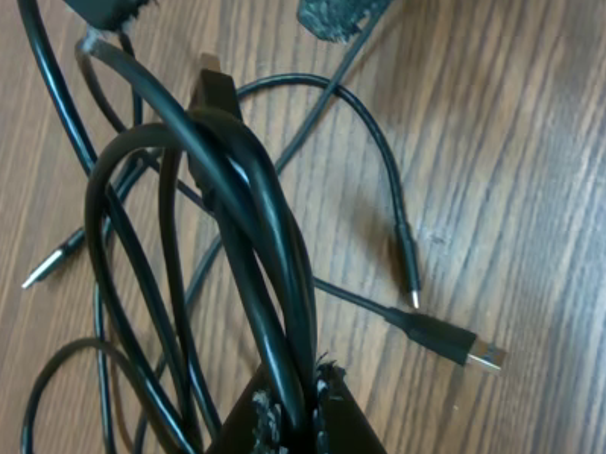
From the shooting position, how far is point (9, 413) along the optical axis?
28.5cm

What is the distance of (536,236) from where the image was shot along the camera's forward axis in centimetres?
20.0

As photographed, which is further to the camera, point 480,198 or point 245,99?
point 245,99

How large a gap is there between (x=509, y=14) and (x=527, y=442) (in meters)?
0.179

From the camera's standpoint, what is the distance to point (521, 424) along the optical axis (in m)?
0.196

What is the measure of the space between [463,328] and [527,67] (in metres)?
0.114

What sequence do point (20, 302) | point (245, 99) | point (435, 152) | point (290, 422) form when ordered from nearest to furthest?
point (290, 422)
point (435, 152)
point (245, 99)
point (20, 302)

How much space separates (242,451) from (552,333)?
17.1 cm

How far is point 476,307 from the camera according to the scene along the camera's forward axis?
206 mm

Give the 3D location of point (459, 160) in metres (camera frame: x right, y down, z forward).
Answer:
(0.068, -0.029, 0.213)

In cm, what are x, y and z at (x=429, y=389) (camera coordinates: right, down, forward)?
(5.3, 6.8, 20.9)

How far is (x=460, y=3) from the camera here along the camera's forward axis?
220 mm

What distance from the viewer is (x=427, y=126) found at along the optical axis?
22.0 cm

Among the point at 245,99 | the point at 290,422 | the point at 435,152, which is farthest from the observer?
the point at 245,99

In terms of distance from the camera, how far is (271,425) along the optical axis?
2.74 inches

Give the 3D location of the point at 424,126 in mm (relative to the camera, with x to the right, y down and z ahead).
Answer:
(55, -45, 220)

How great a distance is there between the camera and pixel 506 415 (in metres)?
0.198

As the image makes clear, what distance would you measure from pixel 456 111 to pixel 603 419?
0.136 m

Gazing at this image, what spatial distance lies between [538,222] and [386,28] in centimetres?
11.2

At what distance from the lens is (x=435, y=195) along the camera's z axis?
216 mm

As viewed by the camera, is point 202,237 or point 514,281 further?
point 202,237

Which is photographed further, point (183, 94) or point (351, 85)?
point (183, 94)

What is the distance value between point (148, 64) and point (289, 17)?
8.6 cm
